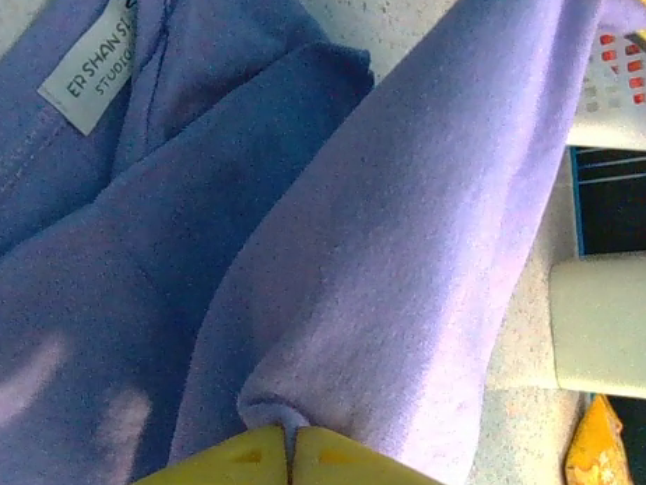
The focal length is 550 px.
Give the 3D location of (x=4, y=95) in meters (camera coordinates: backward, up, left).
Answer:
(-0.124, 0.035, 0.076)

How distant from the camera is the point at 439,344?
0.368 feet

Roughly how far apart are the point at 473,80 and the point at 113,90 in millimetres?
98

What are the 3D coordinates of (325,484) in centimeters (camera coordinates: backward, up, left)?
(-7.0, -3.2, 0.0)

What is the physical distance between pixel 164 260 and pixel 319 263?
0.200 ft

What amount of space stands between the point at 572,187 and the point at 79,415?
611mm

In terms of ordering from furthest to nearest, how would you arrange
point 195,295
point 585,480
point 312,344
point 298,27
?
point 585,480
point 298,27
point 195,295
point 312,344

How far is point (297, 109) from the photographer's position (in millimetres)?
201

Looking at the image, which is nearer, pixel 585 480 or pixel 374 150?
pixel 374 150

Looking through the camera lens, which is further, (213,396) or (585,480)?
(585,480)

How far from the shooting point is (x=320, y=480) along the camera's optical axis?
7.1cm

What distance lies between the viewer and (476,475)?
0.34 m

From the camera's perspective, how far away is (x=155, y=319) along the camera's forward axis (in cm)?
14.9

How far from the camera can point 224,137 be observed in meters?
0.17

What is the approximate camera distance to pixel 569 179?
61.1 centimetres

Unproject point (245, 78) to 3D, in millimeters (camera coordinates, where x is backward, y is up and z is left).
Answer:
(-186, 56, 27)

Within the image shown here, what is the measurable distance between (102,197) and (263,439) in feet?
0.28

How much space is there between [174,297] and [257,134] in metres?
0.06

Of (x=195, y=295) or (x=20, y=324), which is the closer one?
(x=20, y=324)

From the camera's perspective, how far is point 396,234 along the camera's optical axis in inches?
4.23

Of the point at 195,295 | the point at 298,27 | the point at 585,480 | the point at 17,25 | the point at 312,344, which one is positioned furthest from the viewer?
the point at 585,480

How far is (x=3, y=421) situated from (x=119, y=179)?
0.07m

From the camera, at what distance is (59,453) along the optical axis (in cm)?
12.8
